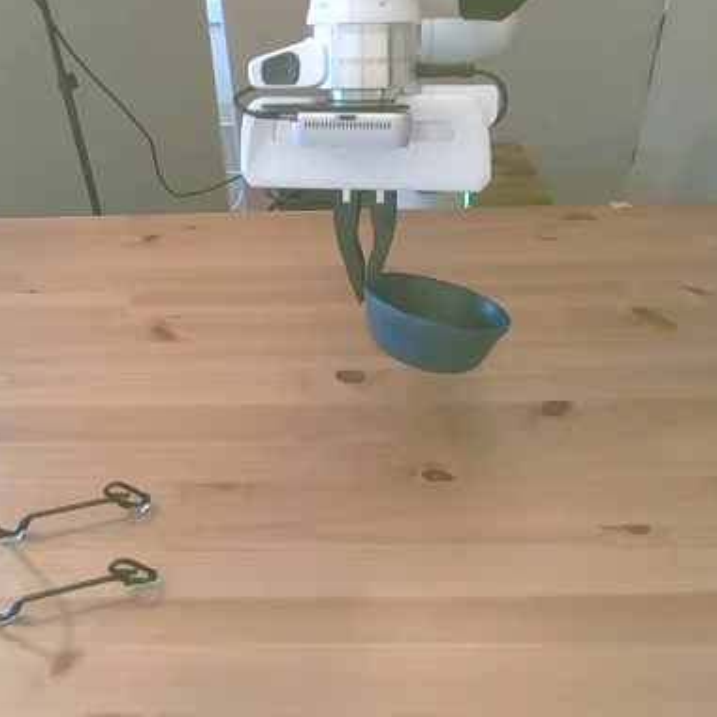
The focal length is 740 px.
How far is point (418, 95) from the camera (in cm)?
54.7
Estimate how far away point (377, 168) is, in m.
0.569
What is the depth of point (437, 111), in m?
0.547
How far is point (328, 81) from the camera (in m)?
0.537
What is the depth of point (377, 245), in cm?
59.4
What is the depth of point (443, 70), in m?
0.550
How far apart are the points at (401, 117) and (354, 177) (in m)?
0.058
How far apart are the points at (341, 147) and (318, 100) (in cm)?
4.0
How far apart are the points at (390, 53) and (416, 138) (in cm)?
6.7
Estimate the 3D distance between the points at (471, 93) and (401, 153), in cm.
6.7
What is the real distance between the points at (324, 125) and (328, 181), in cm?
4.4
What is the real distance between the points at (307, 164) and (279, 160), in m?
0.023
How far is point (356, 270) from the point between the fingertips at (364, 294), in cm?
2.7
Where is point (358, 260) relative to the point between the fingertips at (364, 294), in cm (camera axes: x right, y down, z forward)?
-0.6, -2.8, -1.9
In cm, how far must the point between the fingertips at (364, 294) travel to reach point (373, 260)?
3.6
